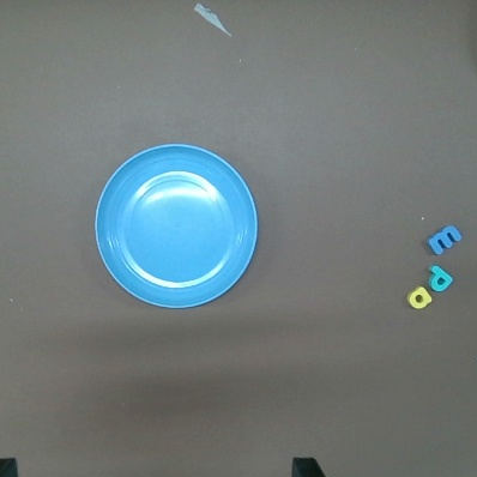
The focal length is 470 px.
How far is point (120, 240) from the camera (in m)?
0.580
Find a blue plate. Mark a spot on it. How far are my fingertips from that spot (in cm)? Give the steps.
Where the fingertips would meet: at (156, 468), depth: about 16.4 cm
Blue plate: at (175, 227), depth: about 57.9 cm
Ahead = object depth - fingertip depth = 57.9 - 16.4 = 41.5 cm
Right of the fingertips: about -0.3 cm
Down from the fingertips: about -14.4 cm
Total distance = sqrt(ahead^2 + right^2 + down^2) = sqrt(41.5^2 + (-0.3)^2 + (-14.4)^2) = 43.9 cm
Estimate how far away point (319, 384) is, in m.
0.615
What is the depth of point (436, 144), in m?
0.564
